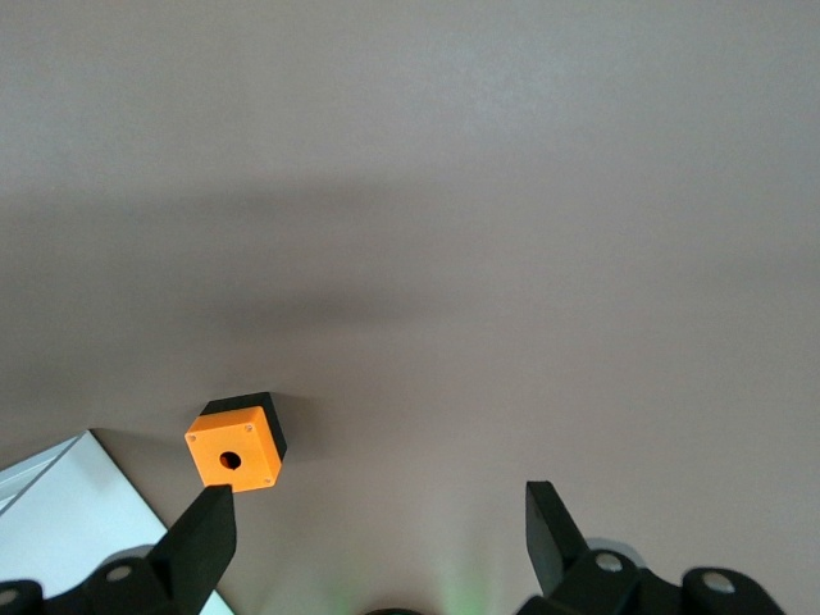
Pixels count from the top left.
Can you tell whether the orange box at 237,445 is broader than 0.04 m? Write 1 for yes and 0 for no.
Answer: 1
